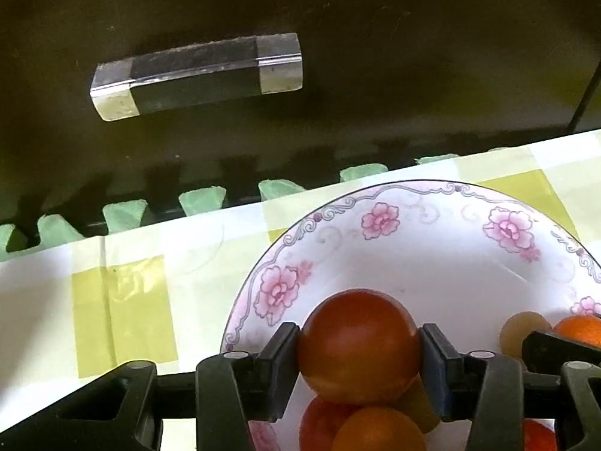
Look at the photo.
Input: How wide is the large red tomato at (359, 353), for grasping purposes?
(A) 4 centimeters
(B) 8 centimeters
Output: (A) 4 centimeters
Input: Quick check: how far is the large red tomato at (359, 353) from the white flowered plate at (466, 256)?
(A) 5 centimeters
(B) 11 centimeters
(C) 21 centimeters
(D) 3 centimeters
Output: (B) 11 centimeters
